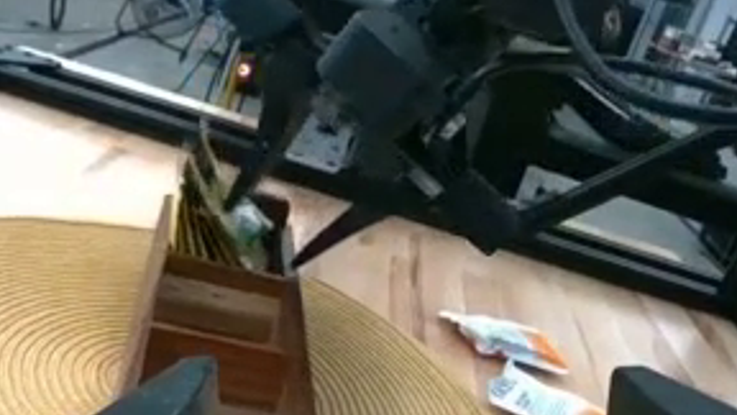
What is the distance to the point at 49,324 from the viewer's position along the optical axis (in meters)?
0.43

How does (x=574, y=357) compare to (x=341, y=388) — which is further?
(x=574, y=357)

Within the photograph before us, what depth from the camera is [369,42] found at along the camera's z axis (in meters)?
0.38

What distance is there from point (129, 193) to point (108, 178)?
0.089 ft

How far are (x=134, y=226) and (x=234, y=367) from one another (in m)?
0.25

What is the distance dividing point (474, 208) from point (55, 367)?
22.6 cm

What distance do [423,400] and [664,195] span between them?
0.72m

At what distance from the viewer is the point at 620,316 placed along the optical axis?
0.72 m

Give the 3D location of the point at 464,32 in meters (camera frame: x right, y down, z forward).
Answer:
(0.045, -0.082, 0.395)

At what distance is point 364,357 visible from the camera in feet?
1.66

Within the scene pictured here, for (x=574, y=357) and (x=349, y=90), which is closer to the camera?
(x=349, y=90)

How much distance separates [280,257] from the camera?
1.506ft

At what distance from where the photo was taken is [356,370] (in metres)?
0.49

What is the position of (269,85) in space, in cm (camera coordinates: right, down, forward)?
(-5.1, -6.3, 43.3)

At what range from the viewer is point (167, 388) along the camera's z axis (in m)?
0.09

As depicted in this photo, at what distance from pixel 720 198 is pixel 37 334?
0.92 metres

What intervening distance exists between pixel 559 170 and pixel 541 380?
0.68 metres

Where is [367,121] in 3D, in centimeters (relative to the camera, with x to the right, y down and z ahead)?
(-0.1, -4.0, 39.7)

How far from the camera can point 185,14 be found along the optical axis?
14.010 feet

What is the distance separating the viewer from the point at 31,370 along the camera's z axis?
0.39 meters
